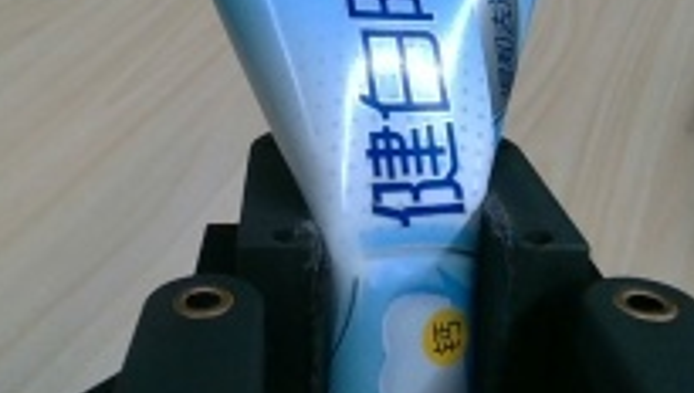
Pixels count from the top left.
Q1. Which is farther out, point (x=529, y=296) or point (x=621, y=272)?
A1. point (x=621, y=272)

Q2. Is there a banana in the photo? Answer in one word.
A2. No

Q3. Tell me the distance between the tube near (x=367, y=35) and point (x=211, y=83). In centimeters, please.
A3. 27.8 centimeters

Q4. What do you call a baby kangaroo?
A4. A baby kangaroo is called a joey.

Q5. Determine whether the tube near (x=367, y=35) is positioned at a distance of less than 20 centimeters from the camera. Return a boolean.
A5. true

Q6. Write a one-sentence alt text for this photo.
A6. A black gripper holds a blue and white tube with Chinese lettering above a pale wood-grain surface.

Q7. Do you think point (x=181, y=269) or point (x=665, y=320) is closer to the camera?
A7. point (x=665, y=320)

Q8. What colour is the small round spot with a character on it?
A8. Yellow

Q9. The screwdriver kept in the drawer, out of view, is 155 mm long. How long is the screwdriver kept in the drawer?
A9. The screwdriver in the drawer is 155 mm long.

